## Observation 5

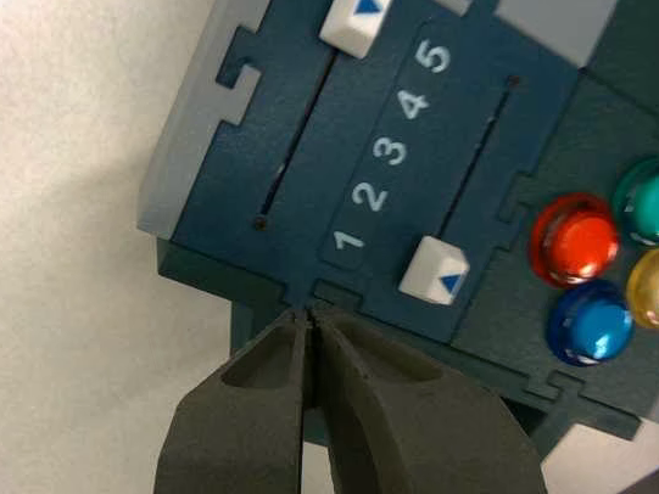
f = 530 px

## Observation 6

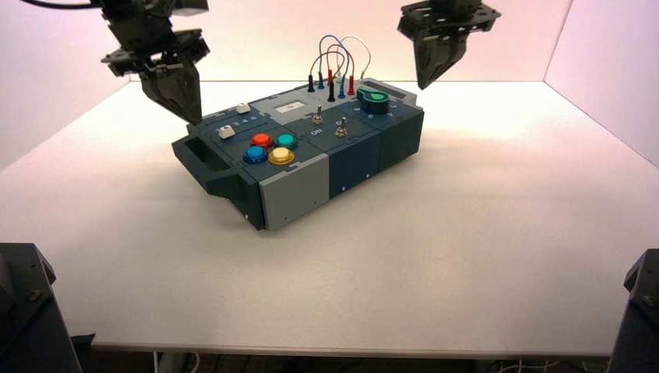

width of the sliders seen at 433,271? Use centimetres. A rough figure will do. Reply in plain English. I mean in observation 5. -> Probably around 2 centimeters.
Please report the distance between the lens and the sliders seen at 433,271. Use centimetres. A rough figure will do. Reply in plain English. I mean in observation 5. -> It's 17 centimeters away.
